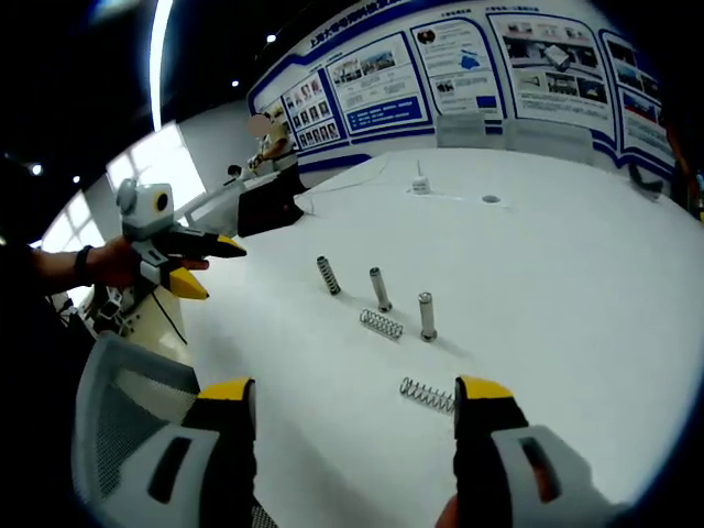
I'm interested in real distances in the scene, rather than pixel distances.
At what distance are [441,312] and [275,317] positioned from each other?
0.223m

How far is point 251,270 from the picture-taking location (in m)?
0.461

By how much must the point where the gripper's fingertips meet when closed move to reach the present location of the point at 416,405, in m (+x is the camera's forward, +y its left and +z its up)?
(0.043, -0.047, -0.051)

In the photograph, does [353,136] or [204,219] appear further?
[353,136]

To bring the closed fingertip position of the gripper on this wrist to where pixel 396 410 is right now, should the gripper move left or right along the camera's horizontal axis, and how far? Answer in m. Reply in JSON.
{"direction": "right", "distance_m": 0.031}

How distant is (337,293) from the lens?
318 mm

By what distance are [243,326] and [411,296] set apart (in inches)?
9.83

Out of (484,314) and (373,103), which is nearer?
(484,314)

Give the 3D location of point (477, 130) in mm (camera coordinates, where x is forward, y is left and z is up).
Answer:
(1412, -980, 1140)

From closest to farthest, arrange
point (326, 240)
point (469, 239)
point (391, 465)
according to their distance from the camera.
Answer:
point (391, 465)
point (469, 239)
point (326, 240)

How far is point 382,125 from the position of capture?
2210 mm

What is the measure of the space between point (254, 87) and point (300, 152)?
1.832 m

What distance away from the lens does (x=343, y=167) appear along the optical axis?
10.033 ft

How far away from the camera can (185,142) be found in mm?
2867

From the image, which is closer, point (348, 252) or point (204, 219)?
point (348, 252)

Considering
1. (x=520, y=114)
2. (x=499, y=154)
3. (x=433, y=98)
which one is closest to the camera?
(x=499, y=154)

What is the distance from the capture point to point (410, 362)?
0.671 feet

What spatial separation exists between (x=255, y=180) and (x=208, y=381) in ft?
7.470

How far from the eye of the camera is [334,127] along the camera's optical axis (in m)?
2.627

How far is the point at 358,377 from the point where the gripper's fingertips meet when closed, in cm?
9.1

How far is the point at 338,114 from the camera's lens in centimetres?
245.4

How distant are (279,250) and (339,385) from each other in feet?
1.193

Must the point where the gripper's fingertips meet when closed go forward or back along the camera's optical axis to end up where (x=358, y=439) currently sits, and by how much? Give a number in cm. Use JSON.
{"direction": "forward", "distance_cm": 3.1}

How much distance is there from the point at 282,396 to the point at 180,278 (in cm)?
16.0

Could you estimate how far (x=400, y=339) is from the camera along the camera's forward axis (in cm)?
23.0

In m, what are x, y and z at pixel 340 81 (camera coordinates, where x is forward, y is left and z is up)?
(2.065, 0.183, 2.269)

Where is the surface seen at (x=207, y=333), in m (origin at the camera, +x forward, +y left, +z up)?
(0.329, 0.255, -0.106)
